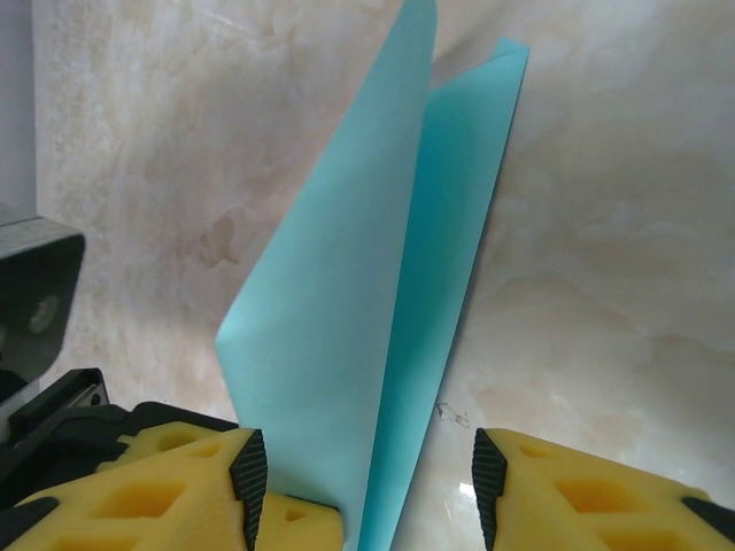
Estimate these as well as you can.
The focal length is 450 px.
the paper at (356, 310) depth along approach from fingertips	2.7 centimeters
